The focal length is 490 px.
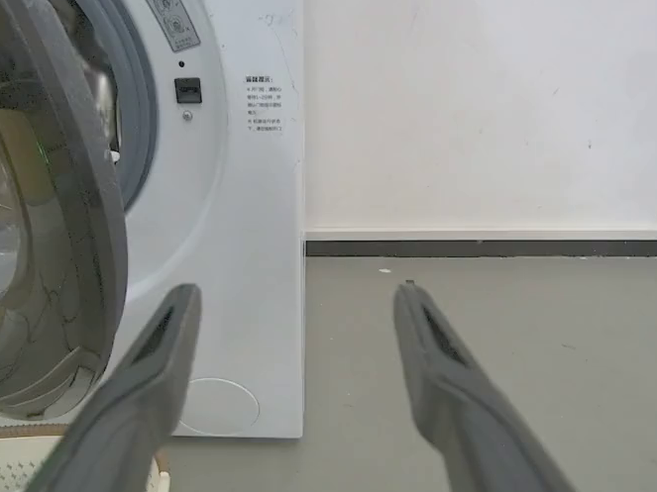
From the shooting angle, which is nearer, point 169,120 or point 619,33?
point 169,120

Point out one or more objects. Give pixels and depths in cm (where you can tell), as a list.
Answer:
- white washing machine (242, 217): 46.8 cm
- door (78, 217)

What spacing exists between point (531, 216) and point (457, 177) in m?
0.192

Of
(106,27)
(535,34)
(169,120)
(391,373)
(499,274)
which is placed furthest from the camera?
(499,274)

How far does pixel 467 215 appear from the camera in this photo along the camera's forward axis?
1.044m

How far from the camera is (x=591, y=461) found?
2.176 ft

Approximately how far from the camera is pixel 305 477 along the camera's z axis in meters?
0.627

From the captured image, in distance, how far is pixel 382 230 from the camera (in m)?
1.063

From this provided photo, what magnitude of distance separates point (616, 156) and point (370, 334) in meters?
0.615

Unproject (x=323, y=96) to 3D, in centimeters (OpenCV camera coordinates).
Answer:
(-1.1, -27.8, 92.3)

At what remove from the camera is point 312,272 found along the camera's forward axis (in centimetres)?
105.2

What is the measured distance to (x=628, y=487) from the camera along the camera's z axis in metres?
0.632

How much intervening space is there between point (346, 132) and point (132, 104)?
57.6 cm

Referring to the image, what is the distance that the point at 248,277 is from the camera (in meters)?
0.505

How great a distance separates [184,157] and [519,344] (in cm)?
67.7

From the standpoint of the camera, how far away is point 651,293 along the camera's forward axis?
1.001m

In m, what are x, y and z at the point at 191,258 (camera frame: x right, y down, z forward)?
(-0.142, 0.013, 0.494)

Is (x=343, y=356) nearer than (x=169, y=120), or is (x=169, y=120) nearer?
(x=169, y=120)
